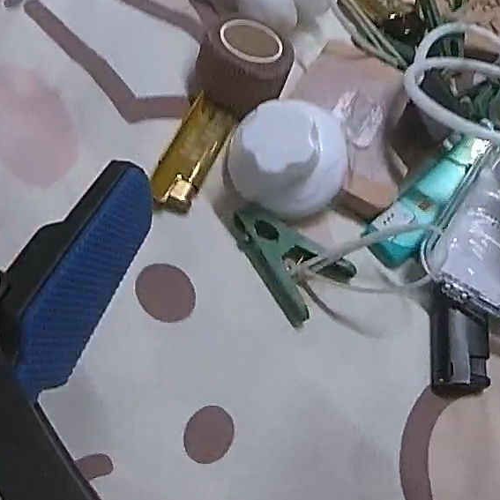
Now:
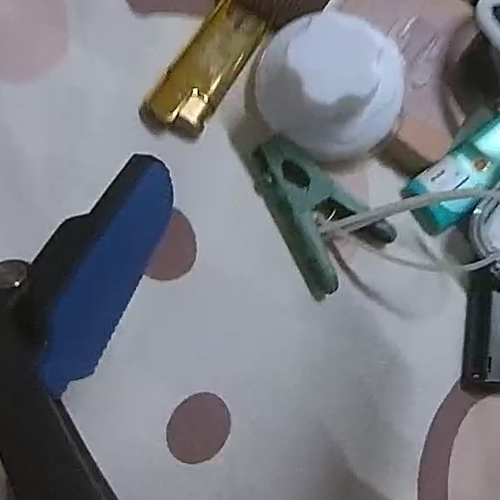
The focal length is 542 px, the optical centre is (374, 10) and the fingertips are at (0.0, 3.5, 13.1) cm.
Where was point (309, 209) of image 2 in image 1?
[280, 257]
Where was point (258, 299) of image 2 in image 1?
[247, 331]
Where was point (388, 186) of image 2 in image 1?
[349, 232]
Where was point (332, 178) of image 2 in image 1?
[298, 231]
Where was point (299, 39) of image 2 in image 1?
[249, 124]
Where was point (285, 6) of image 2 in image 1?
[244, 100]
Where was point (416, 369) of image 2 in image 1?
[388, 379]
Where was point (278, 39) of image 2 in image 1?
[240, 126]
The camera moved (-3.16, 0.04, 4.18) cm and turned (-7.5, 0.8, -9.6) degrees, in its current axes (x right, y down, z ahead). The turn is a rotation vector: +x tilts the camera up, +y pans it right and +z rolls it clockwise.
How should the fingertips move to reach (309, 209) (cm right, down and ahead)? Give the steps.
Same point in image 1: (280, 257)
Lens distortion: too large to triangulate
Depth ~ 15.8 cm
Right of the camera ~ -2.0 cm
Down from the camera ~ 6.1 cm
Offset = (right, down, depth) - fingertips = (-2.0, 6.1, 15.8) - (0.0, 3.5, 13.1) = (-2.0, 2.6, 2.7) cm
Would closing now pinch that exact spot? no
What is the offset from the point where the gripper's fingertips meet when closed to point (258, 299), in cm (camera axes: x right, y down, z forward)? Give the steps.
Same point in image 1: (247, 331)
Lens distortion: too large to triangulate
Depth ~ 14.0 cm
Right of the camera ~ -3.4 cm
Down from the camera ~ 8.5 cm
Offset = (right, down, depth) - fingertips = (-3.4, 8.5, 14.0) - (0.0, 3.5, 13.1) = (-3.4, 5.0, 0.9) cm
Would closing now pinch that exact spot? no
